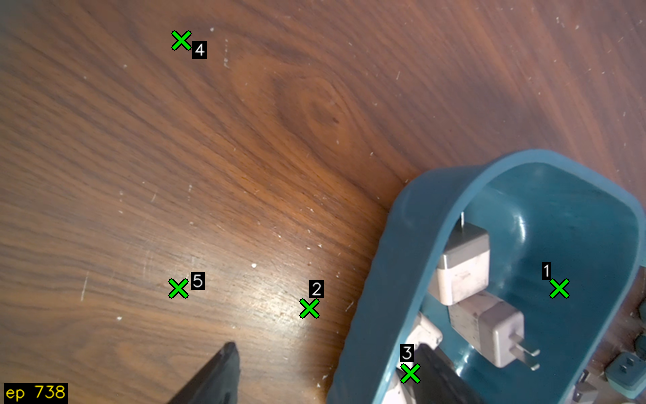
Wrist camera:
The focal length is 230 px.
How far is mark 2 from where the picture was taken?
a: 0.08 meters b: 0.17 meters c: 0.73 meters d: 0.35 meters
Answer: b
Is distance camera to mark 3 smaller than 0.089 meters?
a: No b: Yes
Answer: a
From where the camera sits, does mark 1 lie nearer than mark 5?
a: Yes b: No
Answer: b
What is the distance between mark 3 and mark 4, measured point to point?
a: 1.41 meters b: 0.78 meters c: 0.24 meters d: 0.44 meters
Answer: c
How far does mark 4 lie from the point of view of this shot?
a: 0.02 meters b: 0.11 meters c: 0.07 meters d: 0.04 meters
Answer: b
